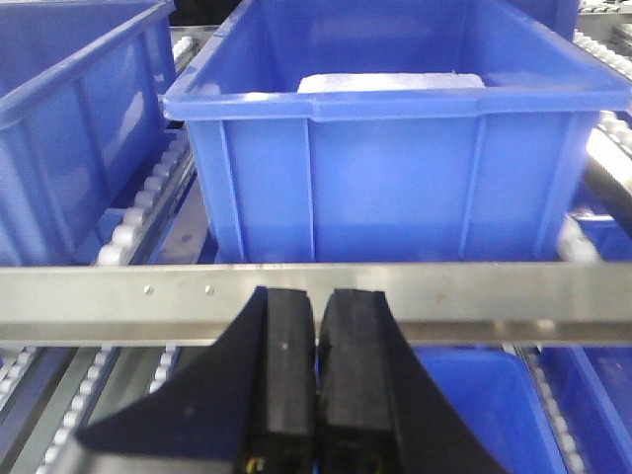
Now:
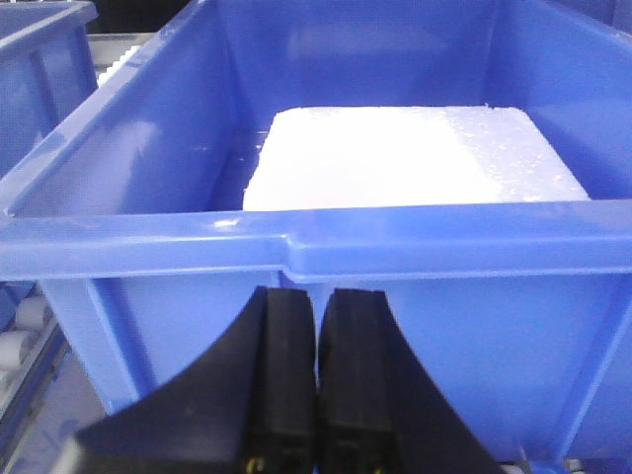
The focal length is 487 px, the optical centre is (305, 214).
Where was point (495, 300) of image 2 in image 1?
[410, 144]
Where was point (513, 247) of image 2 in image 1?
[407, 103]
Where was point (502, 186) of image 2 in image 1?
hidden
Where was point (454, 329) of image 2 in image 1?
[392, 162]
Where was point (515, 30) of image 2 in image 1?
[476, 21]
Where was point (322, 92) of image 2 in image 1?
[336, 68]
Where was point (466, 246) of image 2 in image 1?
[387, 102]
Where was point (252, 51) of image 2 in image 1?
[285, 37]
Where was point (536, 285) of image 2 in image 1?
[429, 135]
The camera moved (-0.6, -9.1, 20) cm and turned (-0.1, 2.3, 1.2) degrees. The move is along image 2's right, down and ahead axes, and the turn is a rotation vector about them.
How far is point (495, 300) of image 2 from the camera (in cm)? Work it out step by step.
Same point in image 1: (410, 144)
Lens distortion: small
Without the rotation = (410, 144) rotated by (0.1, -2.3, -1.2) degrees = (388, 142)
Parallax in y = 142 − 300 = -158 px
Pixels from centre = 142 − 214 = -72 px
Depth = (focal length × move down − pixels from centre × move ahead) / parallax = (487 × (-9.1) − (-72) × 20) / (-158) = (-4431.7 − (-1440)) / (-158) = -2991.7 / (-158) = 18.9 cm
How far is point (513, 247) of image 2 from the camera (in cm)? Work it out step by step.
Same point in image 1: (407, 103)
Lens distortion: small
Without the rotation = (407, 103) rotated by (0.1, -2.3, -1.2) degrees = (384, 101)
Parallax in y = 101 − 247 = -146 px
Pixels from centre = 101 − 214 = -113 px
Depth = (focal length × move down − pixels from centre × move ahead) / parallax = (487 × (-9.1) − (-113) × 20) / (-146) = (-4431.7 − (-2260)) / (-146) = -2171.7 / (-146) = 14.9 cm
